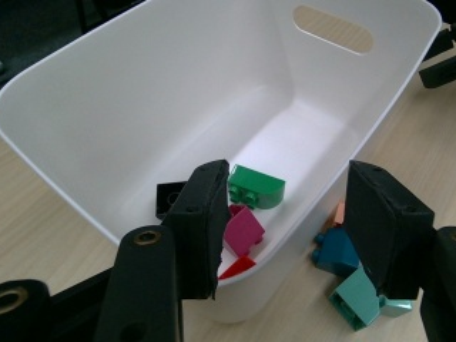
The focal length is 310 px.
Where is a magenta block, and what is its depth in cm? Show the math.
Pixel: (244, 231)
Edge pixels: (239, 256), (249, 208)
Apparent size = √((249 - 239)² + (256 - 208)²) = 49 px
Actual size ≈ 3.9 cm
Depth = focal length × actual size / apparent size = 310 × 3.9 / 49 = 24.7 cm
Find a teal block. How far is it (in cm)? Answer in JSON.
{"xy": [354, 298], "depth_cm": 22.2}
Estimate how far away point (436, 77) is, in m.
0.317
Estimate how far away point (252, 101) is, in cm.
36.1
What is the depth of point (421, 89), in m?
0.392
